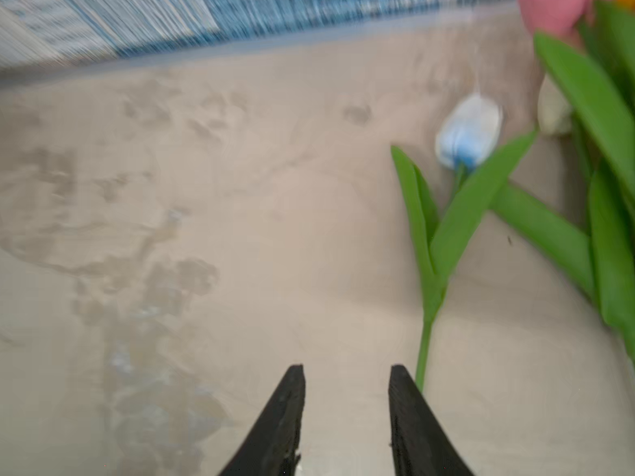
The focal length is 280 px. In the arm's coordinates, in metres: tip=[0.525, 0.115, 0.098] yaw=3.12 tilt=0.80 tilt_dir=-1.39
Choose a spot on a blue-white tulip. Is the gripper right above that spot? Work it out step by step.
Blue-white tulip: pixel (467, 131)
Where the gripper would land: (368, 359)
Gap right in the picture ≈ 0.064 m
Gap up in the picture ≈ 0.116 m
Picture right, in the arm's axes = (cos(yaw), sin(yaw)) = (cos(3.12), sin(3.12)) = (-1.000, 0.022)
Picture up, in the arm's axes = (-sin(yaw), cos(yaw)) = (-0.022, -1.000)
Move = gap right × picture right + gap up × picture up = 0.064 × (-1.000, 0.022) + 0.116 × (-0.022, -1.000) = (-0.067, -0.115) m
Goal = tip + move = (0.525, 0.115) + (-0.067, -0.115) = (0.458, 0.000) m
Length of the move = √((-0.067)² + (-0.115)²) = 0.133 m
Lined up (within 0.02 m)? 0.133 ≥ 0.02, so no
